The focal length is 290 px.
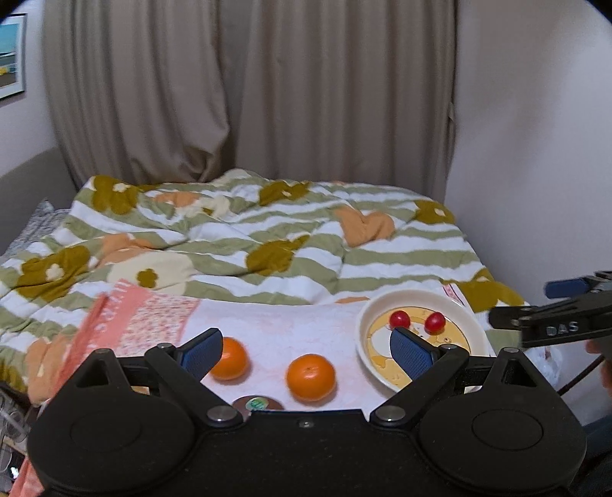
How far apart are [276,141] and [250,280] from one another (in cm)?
87.3

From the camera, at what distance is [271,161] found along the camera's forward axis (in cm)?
140.8

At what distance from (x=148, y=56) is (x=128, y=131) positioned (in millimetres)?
398

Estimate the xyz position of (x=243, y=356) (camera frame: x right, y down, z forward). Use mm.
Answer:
(-79, 112, 339)

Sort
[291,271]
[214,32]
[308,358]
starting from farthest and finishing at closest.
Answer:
[214,32]
[291,271]
[308,358]

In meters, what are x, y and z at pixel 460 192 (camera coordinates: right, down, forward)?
(0.725, -0.351, 1.180)

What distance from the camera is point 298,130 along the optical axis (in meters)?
1.301

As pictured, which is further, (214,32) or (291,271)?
(214,32)

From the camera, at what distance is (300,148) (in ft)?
4.464

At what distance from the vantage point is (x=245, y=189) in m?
1.182

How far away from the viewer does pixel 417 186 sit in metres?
1.473

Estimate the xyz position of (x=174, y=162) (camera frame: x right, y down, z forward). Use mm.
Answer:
(-654, -517, 1247)

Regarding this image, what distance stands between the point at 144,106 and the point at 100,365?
56.70 inches

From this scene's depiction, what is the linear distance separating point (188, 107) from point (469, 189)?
4.336 ft

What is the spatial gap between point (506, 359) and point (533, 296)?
0.955 meters

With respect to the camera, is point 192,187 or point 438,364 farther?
point 192,187

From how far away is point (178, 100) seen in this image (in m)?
1.050

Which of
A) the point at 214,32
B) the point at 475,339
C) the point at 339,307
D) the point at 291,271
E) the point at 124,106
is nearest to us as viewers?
the point at 475,339

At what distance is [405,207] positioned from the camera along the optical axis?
1.085m

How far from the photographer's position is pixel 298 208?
3.598ft

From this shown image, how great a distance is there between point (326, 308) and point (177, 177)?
119.5cm

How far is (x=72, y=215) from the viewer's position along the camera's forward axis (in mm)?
858

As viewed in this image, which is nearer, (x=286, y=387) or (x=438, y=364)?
(x=438, y=364)
